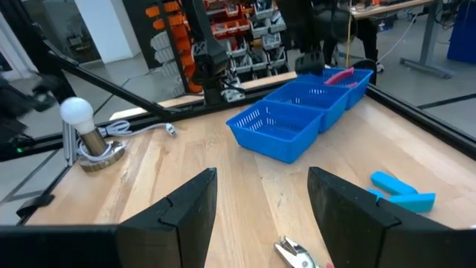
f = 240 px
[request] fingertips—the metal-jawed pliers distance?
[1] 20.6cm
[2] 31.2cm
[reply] 1
